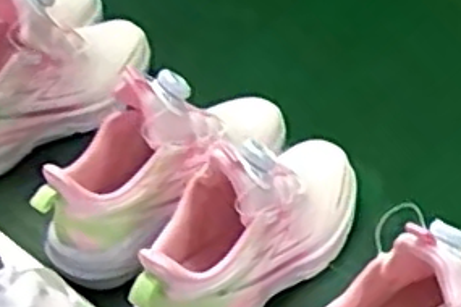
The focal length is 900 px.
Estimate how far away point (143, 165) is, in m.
0.707
